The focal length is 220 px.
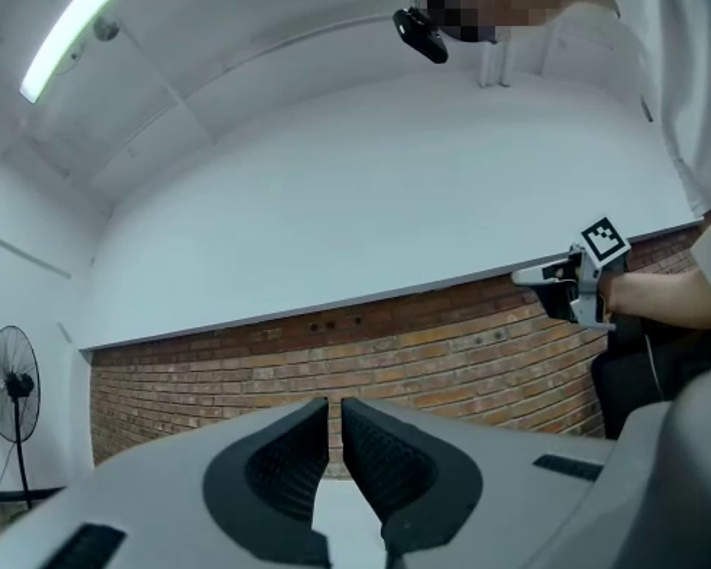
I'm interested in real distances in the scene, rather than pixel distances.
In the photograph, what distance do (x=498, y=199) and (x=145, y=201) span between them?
247.8 centimetres

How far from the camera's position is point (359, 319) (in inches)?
34.61

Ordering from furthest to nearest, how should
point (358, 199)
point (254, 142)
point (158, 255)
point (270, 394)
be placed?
point (254, 142)
point (158, 255)
point (358, 199)
point (270, 394)

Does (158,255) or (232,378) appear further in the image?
(158,255)

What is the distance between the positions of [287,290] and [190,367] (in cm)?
71.9

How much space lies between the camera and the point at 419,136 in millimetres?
1040

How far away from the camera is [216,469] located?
0.138 feet

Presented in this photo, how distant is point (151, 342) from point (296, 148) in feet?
4.912

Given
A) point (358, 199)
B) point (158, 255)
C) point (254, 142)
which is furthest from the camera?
point (254, 142)

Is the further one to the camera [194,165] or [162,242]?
[194,165]

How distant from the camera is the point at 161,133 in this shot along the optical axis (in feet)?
3.860

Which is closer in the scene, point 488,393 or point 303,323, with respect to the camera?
point 488,393

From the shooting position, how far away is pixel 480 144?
3.199 feet

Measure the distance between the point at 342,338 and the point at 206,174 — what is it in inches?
57.19

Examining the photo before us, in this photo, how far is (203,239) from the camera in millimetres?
1003

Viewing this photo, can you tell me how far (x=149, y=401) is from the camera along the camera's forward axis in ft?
2.799

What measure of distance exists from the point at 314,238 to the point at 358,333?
16.95 inches

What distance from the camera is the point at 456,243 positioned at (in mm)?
792

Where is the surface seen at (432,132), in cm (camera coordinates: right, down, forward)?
(43.1, -82.3, 104.4)

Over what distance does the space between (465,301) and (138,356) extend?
6.163 feet

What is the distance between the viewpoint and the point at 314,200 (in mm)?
965

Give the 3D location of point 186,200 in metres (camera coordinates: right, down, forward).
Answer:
(-1.130, -0.588, 1.180)

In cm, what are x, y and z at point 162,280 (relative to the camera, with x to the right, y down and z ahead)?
(-107.5, -3.4, 96.0)
